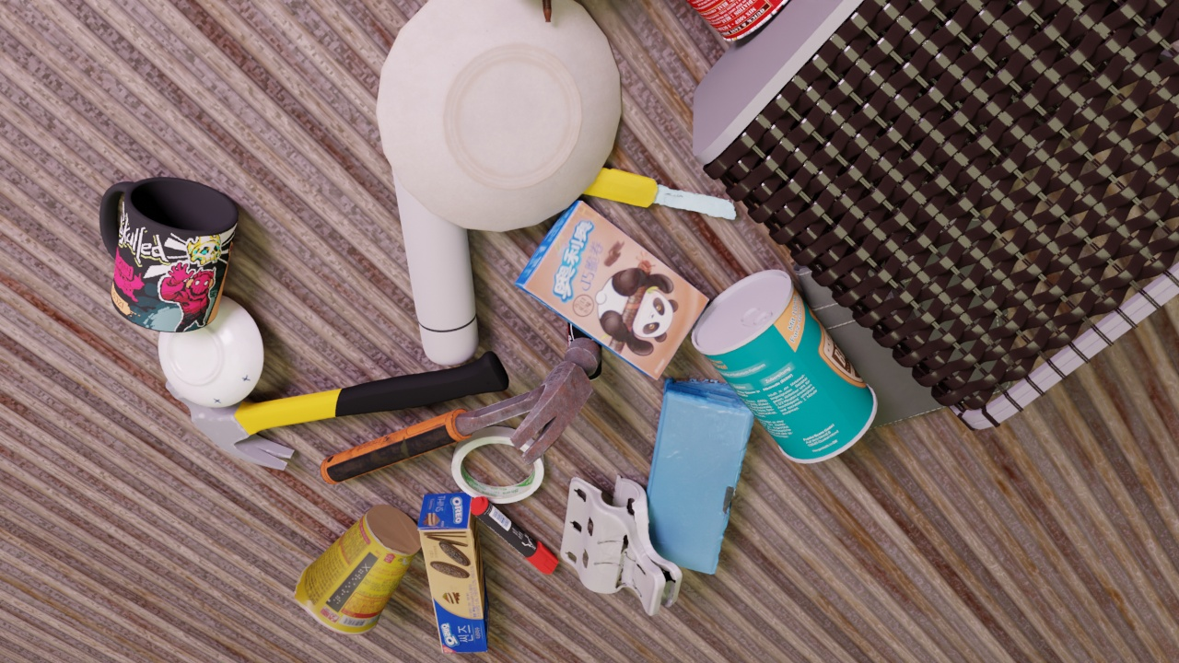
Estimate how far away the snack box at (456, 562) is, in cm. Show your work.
Edge pixels: (440, 493), (469, 652)
True span across the view ≈ 17.9 cm
Span in pixels = √((469 − 440)² + (652 − 493)²) = 162 px
Focal length ≈ 850 px
Depth = focal length × true span / span in pixels = 850 × 17.9 / 162 = 93.9 cm
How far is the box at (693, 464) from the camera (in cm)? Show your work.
Edge pixels: (712, 380), (681, 567)
True span across the view ≈ 19.6 cm
Span in pixels = √((712 − 681)² + (567 − 380)²) = 190 px
Depth = focal length × true span / span in pixels = 850 × 19.6 / 190 = 87.7 cm
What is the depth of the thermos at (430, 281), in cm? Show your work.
Edge pixels: (399, 180), (429, 359)
True span across the view ≈ 15.1 cm
Span in pixels = √((429 − 399)² + (359 − 180)²) = 181 px
Depth = focal length × true span / span in pixels = 850 × 15.1 / 181 = 70.9 cm
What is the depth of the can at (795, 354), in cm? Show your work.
Edge pixels: (726, 289), (845, 450)
True span across the view ≈ 17.8 cm
Span in pixels = √((845 − 726)² + (450 − 289)²) = 200 px
Depth = focal length × true span / span in pixels = 850 × 17.8 / 200 = 75.7 cm
